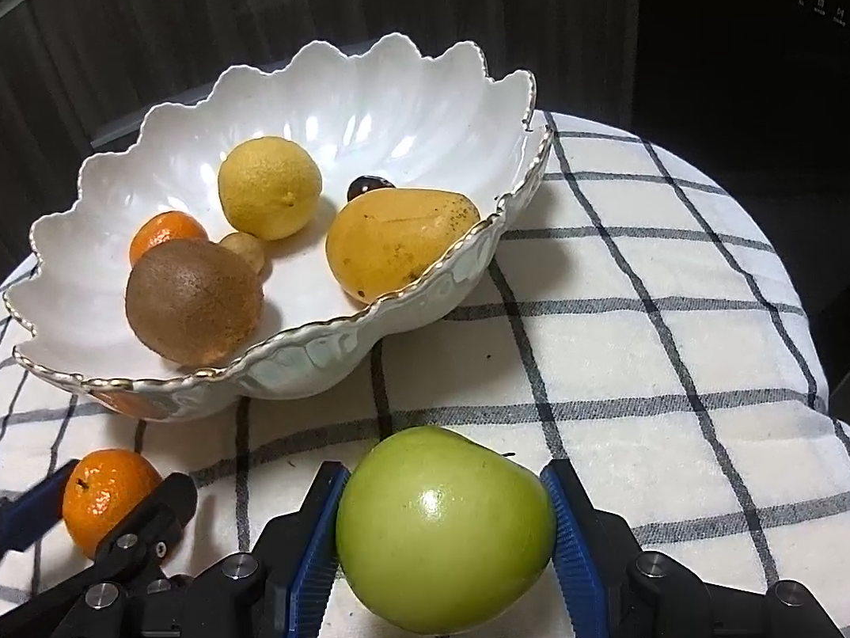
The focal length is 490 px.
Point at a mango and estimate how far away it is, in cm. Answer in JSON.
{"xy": [381, 240], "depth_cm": 17.8}
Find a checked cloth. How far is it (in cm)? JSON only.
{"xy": [632, 336], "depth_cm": 19.8}
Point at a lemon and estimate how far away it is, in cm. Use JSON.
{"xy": [267, 179], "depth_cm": 21.5}
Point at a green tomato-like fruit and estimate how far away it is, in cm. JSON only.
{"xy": [443, 529], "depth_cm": 8.6}
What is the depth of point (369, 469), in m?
0.098
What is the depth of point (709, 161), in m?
0.582
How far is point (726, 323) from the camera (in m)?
0.195
